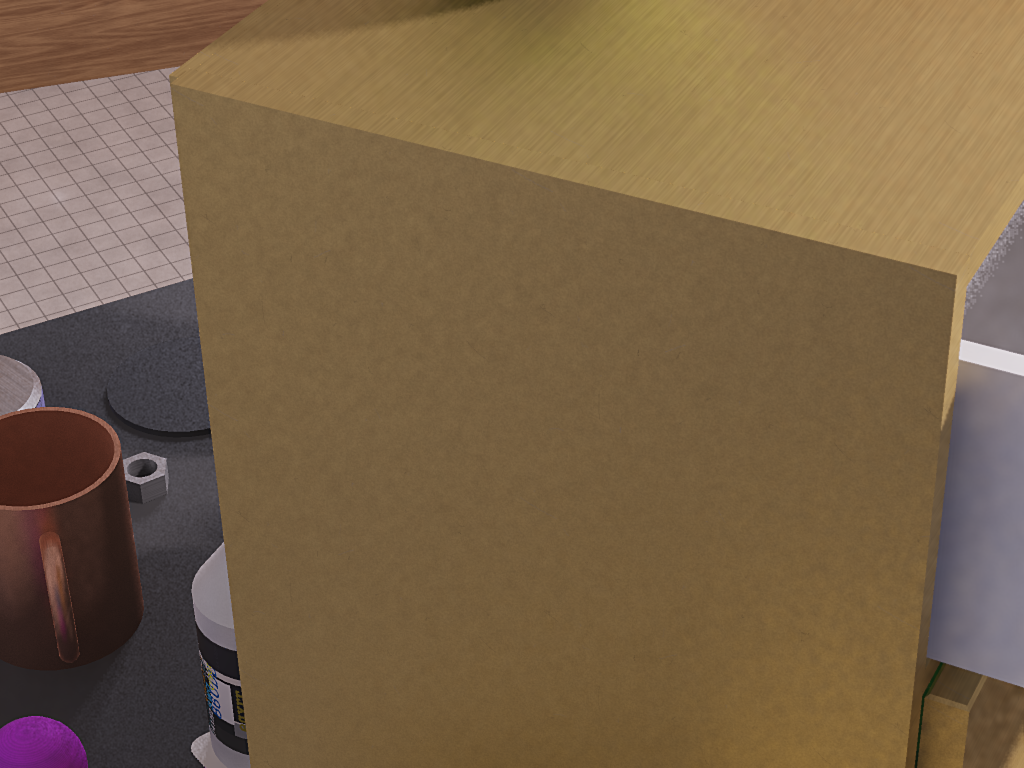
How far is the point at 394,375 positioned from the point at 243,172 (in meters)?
0.066

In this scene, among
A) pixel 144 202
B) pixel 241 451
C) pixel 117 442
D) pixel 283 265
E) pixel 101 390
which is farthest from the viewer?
pixel 144 202

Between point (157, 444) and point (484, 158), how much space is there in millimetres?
795

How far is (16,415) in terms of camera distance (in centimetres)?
118.2

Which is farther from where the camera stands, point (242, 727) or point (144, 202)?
point (144, 202)

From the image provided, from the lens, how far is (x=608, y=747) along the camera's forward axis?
0.655m

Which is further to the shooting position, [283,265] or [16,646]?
[16,646]

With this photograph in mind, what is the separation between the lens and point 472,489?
626 millimetres

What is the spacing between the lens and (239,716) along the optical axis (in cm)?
109.0

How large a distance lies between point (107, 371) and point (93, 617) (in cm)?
25.7

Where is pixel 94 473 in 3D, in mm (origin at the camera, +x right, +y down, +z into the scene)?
(-213, 46, 1200)

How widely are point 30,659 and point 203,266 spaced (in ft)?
1.943

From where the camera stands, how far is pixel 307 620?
687mm

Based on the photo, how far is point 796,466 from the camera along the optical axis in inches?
22.40

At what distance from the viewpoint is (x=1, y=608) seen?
116.0 centimetres

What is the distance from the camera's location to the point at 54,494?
1.215m

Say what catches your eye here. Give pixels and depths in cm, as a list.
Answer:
- mug (64, 543): 113.5 cm

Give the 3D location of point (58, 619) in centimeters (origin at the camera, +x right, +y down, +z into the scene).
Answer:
(-21.5, 11.2, 111.3)
